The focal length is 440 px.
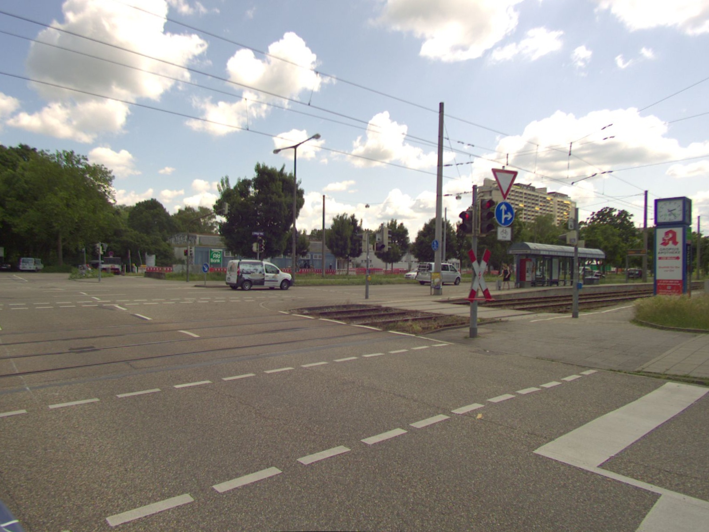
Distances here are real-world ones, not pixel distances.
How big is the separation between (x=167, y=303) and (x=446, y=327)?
33.8 feet

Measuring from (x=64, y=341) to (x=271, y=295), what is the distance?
13.8m

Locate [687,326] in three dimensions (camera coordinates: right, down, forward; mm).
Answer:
(8027, 1415, 11316)

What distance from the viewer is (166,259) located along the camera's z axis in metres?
64.2

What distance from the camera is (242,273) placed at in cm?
2538

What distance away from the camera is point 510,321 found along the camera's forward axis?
12.8 metres

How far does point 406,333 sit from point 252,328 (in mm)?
3691

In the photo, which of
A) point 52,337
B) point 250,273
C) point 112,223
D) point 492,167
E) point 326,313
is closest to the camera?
point 52,337

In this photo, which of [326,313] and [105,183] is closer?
[326,313]

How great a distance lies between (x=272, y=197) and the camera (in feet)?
140

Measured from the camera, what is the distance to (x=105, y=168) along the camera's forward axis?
65963 millimetres

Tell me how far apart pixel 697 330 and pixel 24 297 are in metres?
22.0

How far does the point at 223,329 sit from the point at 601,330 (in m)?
8.73

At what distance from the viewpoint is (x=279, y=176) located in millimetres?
47926

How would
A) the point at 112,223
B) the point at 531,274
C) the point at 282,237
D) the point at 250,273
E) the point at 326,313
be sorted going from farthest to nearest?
the point at 112,223
the point at 282,237
the point at 531,274
the point at 250,273
the point at 326,313

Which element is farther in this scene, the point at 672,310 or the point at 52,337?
the point at 672,310

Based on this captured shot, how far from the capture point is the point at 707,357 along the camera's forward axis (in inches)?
304

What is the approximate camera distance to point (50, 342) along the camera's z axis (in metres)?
8.04

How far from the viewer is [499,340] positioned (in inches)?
389

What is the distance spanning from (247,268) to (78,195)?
1928 inches

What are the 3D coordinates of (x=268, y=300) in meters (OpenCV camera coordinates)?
(-3.73, 1.45, 18.88)

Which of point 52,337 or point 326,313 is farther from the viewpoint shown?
point 326,313

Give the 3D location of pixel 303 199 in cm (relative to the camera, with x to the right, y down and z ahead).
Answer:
(-557, -703, 4795)
